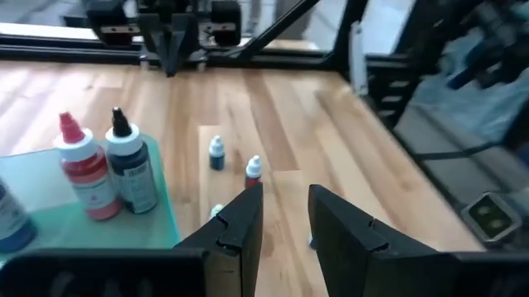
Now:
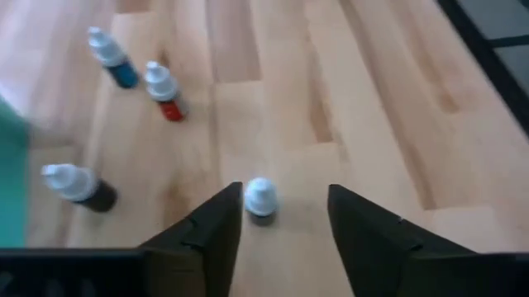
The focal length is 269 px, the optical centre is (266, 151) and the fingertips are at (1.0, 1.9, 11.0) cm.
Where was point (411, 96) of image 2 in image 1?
[384, 181]
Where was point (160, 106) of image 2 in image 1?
[245, 181]
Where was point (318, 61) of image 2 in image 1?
[330, 161]
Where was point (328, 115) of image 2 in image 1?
[341, 191]
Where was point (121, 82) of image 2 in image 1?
[216, 166]
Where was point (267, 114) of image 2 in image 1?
[307, 189]
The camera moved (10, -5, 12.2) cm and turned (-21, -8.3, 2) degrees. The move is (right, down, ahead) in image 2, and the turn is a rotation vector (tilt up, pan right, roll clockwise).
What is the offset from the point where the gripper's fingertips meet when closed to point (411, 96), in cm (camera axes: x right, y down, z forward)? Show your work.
In image 1: (384, 181)
Lens distortion: small
With the camera's turn undone = (384, 181) rotated by (21, 8.3, -2) degrees = (438, 73)
Shift in x = 438 − 411 = 27 px
Pixels from centre = 438 − 266 = 172 px
Depth = (focal length × move right − pixels from centre × move ahead) ÷ shift = (269 × 10 − 172 × 12.2) ÷ 27 = (2690 − 2098.4) ÷ 27 = 591.6 ÷ 27 = 21.9 cm
Right of the camera ≈ 11.9 cm
Down from the camera ≈ -4.6 cm
Offset = (right, down, depth) − fingertips = (11.9, -4.6, 21.9) − (1.0, 1.9, 11.0) = (10.9, -6.5, 10.9) cm
Between the fingers? no
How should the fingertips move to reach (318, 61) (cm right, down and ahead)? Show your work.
In image 1: (330, 161)
Lens distortion: small
With the camera's turn undone = (330, 161) rotated by (21, 8.3, -2) degrees = (377, 54)
Shift in x = 377 − 318 = 59 px
Pixels from centre = 377 − 266 = 111 px
Depth = (focal length × move right − pixels from centre × move ahead) ÷ shift = (269 × 10 − 111 × 12.2) ÷ 59 = (2690 − 1354.2) ÷ 59 = 1335.8 ÷ 59 = 22.6 cm
Right of the camera = (x − centre x) × depth ÷ focal length = (318 − 266) × 22.6 ÷ 269 = 4.4 cm
Down from the camera = (y − centre y) × depth ÷ focal length = (61 − 151) × 22.6 ÷ 269 = -7.6 cm
Offset = (right, down, depth) − fingertips = (4.4, -7.6, 22.6) − (1.0, 1.9, 11.0) = (3.4, -9.5, 11.6) cm
Between the fingers? no
